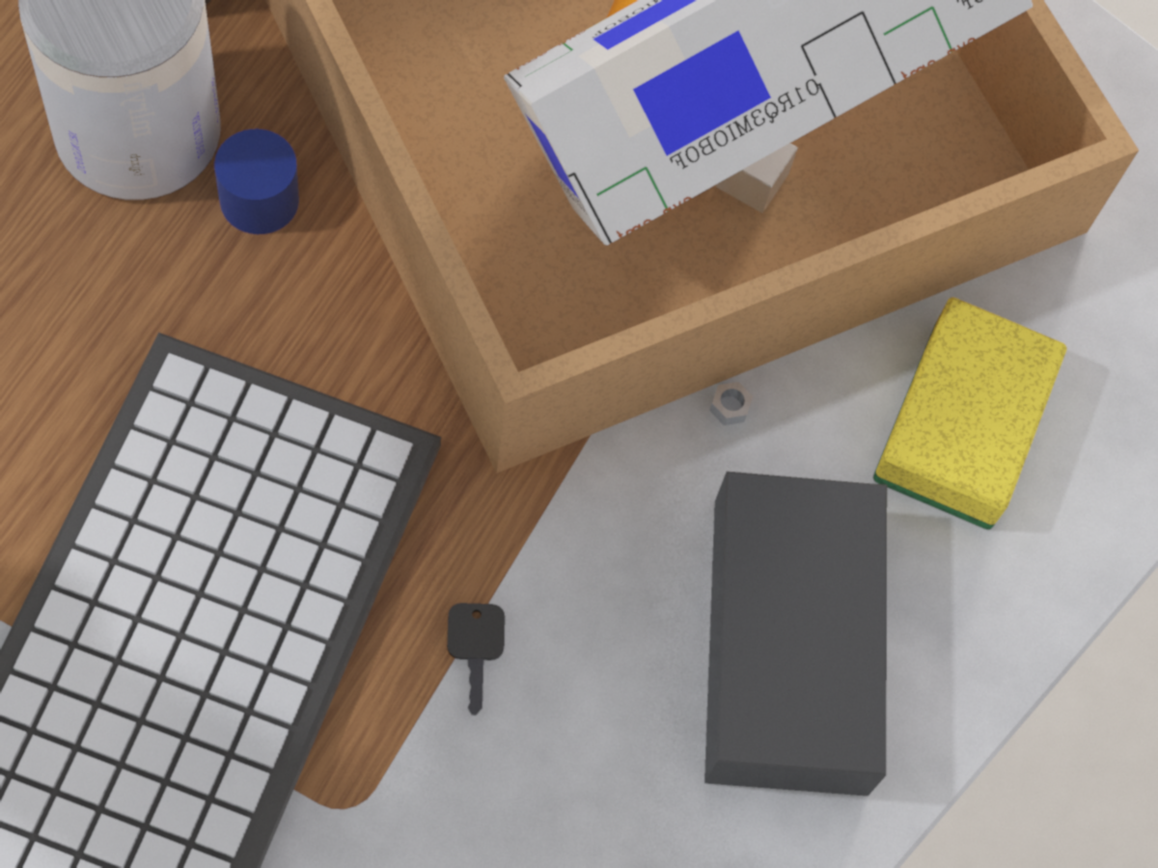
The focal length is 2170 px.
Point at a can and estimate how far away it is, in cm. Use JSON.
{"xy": [126, 91], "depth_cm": 88.1}
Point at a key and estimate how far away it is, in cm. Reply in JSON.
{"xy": [476, 642], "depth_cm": 89.8}
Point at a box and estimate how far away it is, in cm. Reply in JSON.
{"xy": [798, 636], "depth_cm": 87.6}
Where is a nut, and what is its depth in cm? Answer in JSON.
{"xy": [736, 393], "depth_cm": 95.1}
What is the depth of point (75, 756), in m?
0.852
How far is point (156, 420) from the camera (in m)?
0.910
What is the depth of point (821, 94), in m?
0.872
